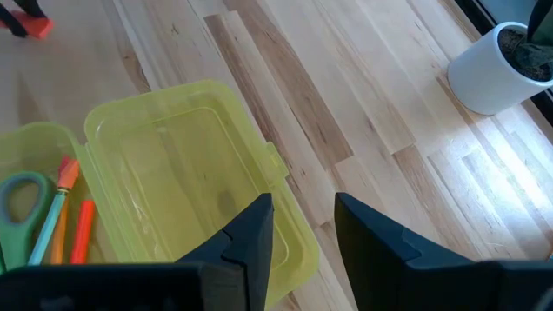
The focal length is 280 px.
distance from camera to the surface at (5, 267)? Roughly is fine.

221 millimetres

Would you say the green-handled scissors @ (18, 203) sits under 500 millimetres away from the camera? Answer yes or no.

yes

How far off is the surface at (338, 117) from whoever took this picture? Roughly is fine.

340 millimetres

Would the surface at (207, 21) be farther from the viewpoint than the surface at (74, 209)? Answer yes or no.

yes

closest to cam between the surface at (378, 69) and the surface at (70, 141)?

the surface at (70, 141)

Depth of the surface at (114, 228) from the viewer? Roughly is fine.

246 millimetres

What's the distance between the surface at (378, 69) and the green-handled scissors @ (18, 203)? Roughly is fine.

415 millimetres

